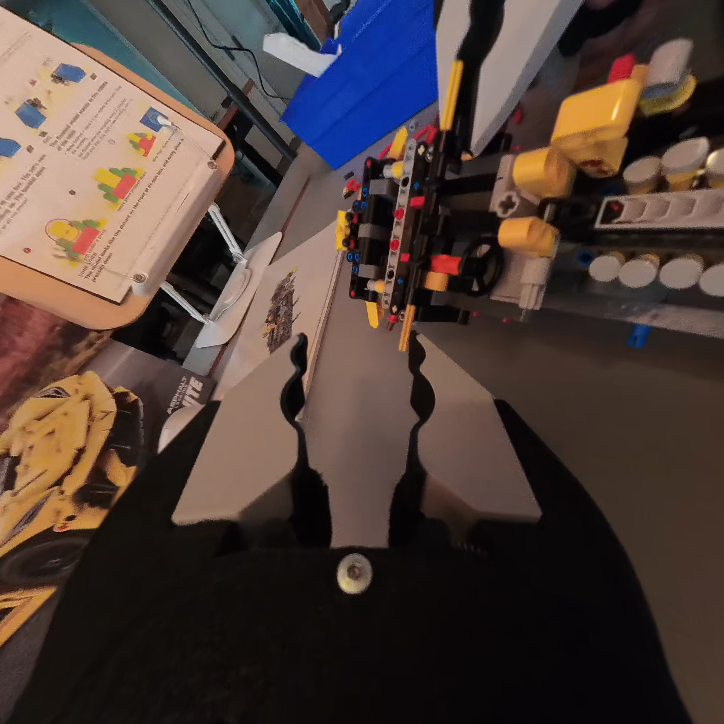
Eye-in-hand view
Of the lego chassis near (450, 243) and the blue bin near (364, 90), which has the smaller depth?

lego chassis

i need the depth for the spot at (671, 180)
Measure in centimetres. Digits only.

7.9

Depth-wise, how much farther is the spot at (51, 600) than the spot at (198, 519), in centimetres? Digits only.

22.4

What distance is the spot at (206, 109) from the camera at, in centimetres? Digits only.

374.1

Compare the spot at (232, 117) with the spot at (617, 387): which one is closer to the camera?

spot at (617, 387)

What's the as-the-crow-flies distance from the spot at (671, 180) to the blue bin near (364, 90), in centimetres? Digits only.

41.9

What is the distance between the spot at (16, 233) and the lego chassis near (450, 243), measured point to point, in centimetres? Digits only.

47.6

